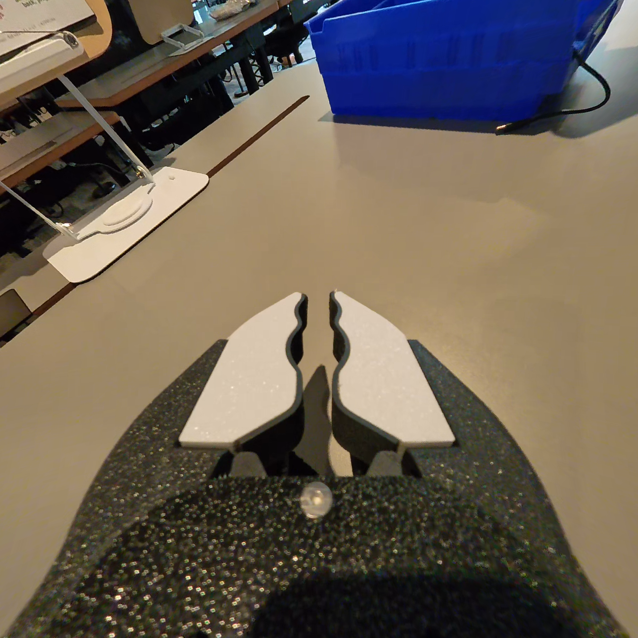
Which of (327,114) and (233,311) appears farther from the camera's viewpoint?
(327,114)

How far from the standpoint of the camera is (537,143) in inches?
10.20

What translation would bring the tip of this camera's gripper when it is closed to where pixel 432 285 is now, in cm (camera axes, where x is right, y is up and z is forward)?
(8.5, 1.5, 5.6)

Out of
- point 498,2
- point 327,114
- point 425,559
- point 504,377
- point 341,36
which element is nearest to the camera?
point 425,559

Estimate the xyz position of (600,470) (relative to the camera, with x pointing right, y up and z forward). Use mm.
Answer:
(129, -69, 122)

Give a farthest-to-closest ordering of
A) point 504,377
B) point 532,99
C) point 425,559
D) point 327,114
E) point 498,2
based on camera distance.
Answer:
point 327,114, point 532,99, point 498,2, point 504,377, point 425,559

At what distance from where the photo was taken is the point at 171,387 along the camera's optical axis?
7.7 cm

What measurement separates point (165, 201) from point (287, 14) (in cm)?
232.1

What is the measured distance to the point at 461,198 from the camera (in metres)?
0.24

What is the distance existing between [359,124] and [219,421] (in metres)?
0.43

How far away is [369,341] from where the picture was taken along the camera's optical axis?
0.10 meters

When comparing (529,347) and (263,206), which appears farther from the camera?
(263,206)

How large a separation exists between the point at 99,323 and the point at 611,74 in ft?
1.99

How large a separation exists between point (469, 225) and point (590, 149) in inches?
5.40

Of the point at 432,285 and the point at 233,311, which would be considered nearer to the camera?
the point at 432,285

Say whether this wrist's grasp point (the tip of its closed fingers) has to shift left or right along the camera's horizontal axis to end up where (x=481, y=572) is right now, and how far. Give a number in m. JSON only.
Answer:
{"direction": "right", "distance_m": 0.026}

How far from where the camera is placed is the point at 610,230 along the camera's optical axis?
189 millimetres

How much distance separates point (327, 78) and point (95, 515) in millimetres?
492

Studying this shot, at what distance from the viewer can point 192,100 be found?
71.72 inches

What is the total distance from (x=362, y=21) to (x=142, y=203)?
1.152 ft

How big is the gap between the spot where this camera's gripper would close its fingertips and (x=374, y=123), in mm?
348

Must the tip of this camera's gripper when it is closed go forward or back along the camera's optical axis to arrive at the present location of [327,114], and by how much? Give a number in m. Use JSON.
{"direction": "forward", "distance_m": 0.277}

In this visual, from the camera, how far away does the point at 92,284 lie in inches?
12.29

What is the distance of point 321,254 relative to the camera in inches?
9.76

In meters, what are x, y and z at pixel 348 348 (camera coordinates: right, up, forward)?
(0.010, -0.010, 0.093)

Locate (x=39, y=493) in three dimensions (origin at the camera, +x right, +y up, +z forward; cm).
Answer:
(-19.2, -12.0, 18.4)

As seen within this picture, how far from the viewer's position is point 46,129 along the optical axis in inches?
53.55
